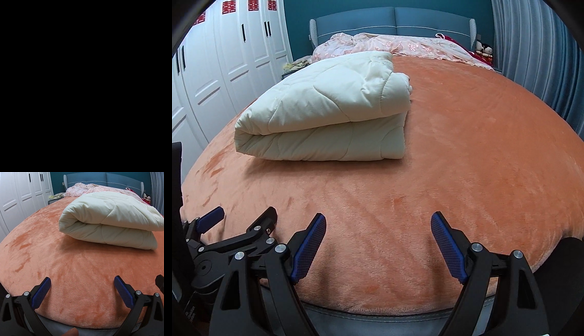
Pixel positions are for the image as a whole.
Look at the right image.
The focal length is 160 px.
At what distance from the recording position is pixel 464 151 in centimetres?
21.3

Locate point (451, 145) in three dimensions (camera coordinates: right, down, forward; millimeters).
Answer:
(109, -44, 222)

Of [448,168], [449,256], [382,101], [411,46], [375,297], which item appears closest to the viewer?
[449,256]

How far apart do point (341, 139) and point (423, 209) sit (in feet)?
0.416

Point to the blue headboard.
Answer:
(393, 18)

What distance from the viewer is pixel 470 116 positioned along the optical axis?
0.955 feet

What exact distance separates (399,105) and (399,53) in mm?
1328

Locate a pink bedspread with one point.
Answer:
(403, 43)

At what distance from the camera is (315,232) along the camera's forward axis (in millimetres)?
97

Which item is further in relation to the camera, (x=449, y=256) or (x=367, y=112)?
(x=367, y=112)

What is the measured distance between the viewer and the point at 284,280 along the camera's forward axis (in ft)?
0.159

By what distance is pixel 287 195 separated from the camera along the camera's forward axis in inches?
6.90

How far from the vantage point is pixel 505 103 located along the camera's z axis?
1.226 feet

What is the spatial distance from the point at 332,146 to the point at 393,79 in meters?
0.109

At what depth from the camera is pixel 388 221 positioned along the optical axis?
0.151 m

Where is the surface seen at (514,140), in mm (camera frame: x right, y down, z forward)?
(277, -70, 234)

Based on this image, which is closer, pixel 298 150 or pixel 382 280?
pixel 382 280

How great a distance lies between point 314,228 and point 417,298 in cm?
10.1

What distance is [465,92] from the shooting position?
0.401 m
